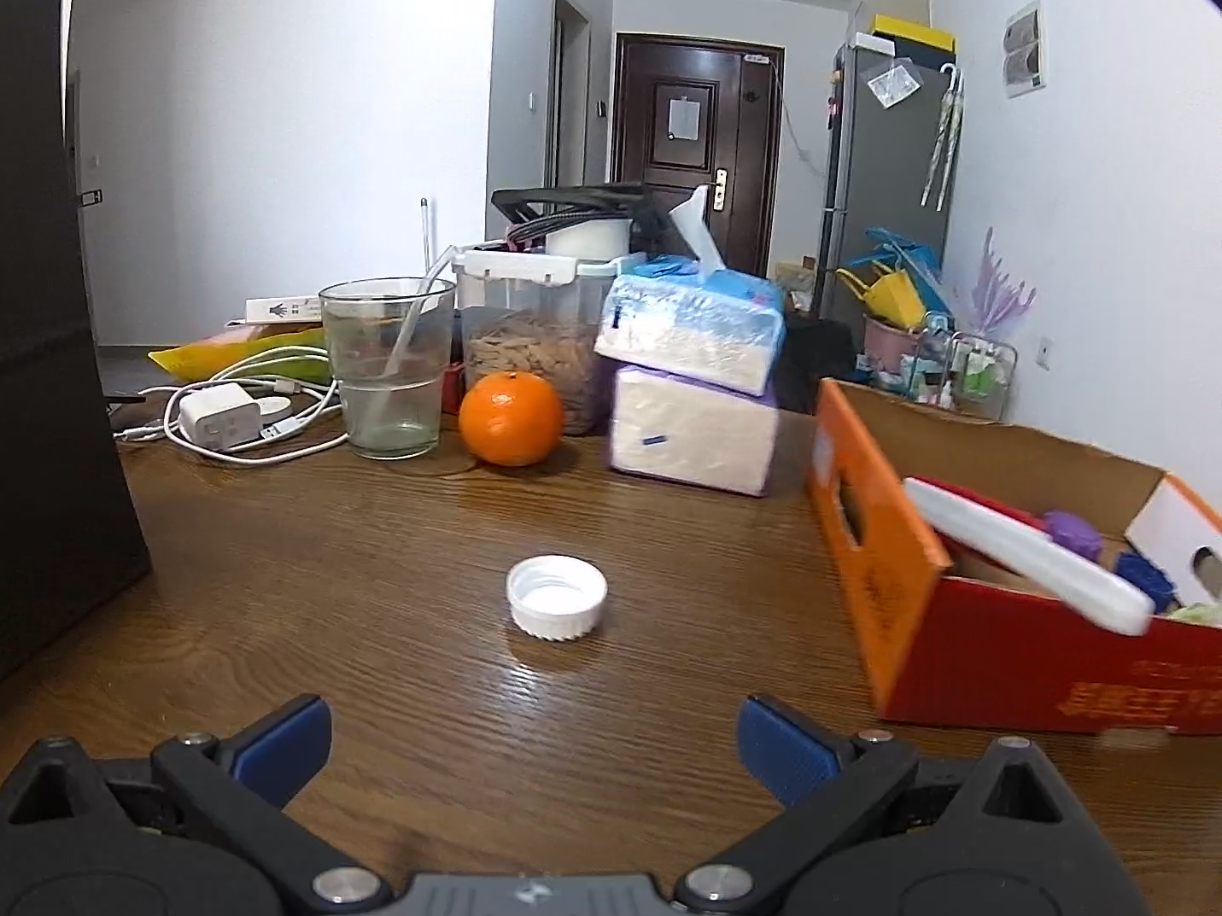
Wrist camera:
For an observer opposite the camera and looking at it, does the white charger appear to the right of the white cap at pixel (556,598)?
Yes
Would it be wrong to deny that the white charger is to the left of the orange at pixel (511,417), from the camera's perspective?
Yes
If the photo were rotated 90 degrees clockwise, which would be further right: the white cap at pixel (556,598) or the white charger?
The white charger
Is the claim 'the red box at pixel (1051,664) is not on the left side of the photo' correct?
Yes
